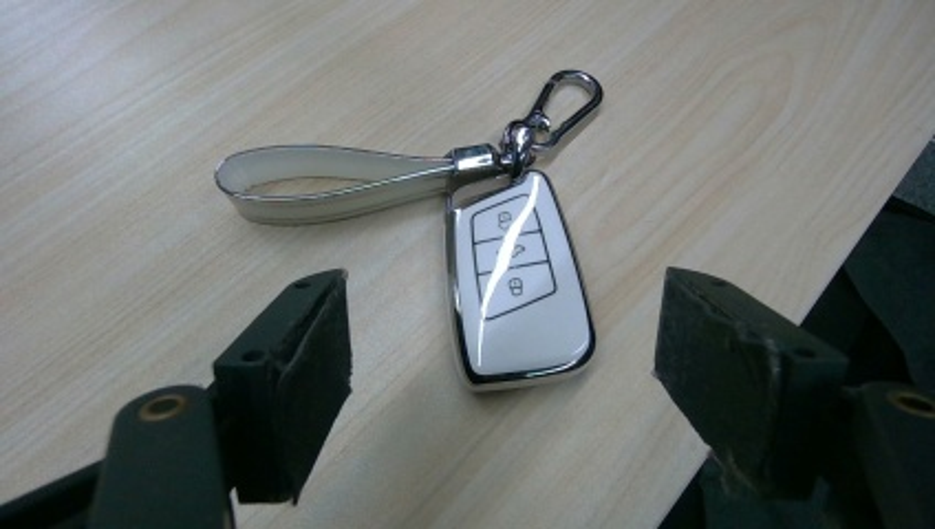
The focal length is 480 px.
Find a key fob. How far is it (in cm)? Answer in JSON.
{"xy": [523, 329], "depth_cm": 13.2}
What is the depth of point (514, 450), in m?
0.133
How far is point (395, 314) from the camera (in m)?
0.148
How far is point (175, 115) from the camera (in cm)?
17.3
